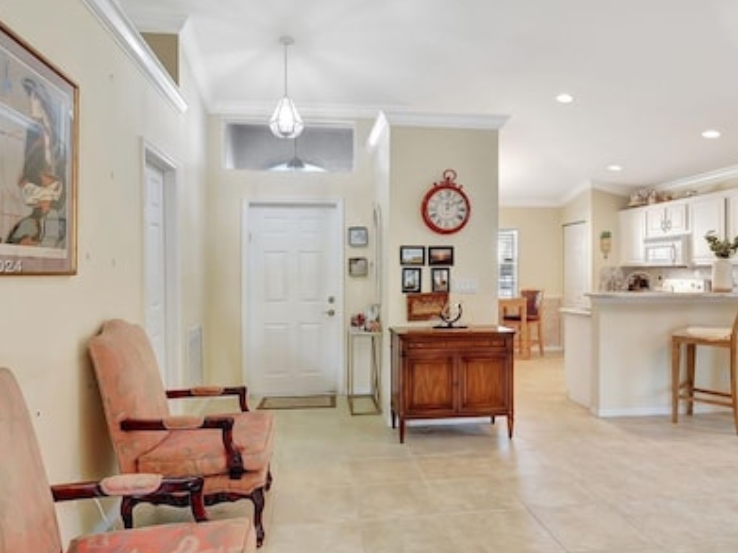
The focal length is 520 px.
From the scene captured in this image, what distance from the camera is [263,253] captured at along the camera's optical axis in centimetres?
516

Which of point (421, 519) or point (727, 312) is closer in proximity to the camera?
point (421, 519)

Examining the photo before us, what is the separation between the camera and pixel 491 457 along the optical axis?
3619 mm

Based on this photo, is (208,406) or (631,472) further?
(208,406)

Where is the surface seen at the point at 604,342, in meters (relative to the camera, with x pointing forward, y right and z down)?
(4.58, 2.10, 0.58)

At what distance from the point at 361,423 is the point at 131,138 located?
275 centimetres

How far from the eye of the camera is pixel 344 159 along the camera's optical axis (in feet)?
17.3

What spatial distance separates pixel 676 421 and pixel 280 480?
10.9 ft

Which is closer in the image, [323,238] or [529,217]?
[323,238]

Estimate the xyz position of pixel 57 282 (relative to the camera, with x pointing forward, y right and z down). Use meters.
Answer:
(2.14, -1.24, 0.02)

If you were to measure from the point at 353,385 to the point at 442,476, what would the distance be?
6.63 feet

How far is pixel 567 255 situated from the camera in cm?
819

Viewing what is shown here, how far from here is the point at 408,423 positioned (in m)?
4.27

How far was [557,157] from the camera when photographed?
633 centimetres

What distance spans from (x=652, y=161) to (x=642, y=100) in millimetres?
1795

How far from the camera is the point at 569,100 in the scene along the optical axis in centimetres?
475

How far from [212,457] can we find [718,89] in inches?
182

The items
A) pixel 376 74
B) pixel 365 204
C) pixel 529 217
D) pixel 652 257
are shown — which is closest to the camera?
pixel 376 74

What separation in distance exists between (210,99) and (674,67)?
391 centimetres

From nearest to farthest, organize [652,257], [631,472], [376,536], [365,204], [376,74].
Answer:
[376,536] → [631,472] → [376,74] → [365,204] → [652,257]

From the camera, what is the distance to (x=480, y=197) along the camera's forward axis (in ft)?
14.4

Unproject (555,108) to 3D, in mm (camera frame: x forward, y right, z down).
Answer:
(4957, 1806, -1618)

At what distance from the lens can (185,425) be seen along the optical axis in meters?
2.36
